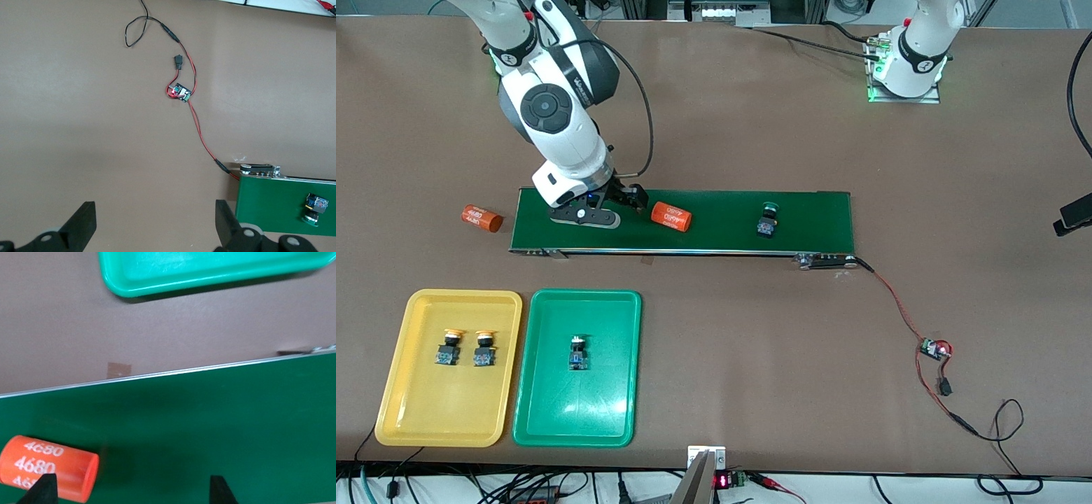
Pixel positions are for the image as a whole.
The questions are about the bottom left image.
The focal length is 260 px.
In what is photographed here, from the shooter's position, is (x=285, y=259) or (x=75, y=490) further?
(x=285, y=259)

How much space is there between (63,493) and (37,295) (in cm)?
22.6

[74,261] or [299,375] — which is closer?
[299,375]

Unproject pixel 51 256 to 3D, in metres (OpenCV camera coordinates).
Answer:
(-0.136, -0.141, 0.298)

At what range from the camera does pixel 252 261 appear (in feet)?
0.98

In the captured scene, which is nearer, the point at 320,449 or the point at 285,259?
the point at 320,449

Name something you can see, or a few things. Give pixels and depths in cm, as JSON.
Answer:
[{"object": "orange cylinder", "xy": [46, 469], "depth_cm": 21.8}]

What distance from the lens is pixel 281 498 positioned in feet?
0.85

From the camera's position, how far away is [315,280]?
303 mm

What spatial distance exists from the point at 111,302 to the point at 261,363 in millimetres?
181

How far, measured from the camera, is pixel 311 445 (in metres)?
0.25

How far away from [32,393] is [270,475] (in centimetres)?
24.7

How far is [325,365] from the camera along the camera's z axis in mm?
244

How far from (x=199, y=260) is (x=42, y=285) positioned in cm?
18.5

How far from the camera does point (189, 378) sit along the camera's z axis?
24.4 centimetres

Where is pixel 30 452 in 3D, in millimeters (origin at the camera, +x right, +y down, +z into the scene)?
(-124, 67, 225)

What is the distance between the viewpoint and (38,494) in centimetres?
12.1

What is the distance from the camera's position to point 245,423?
0.822ft
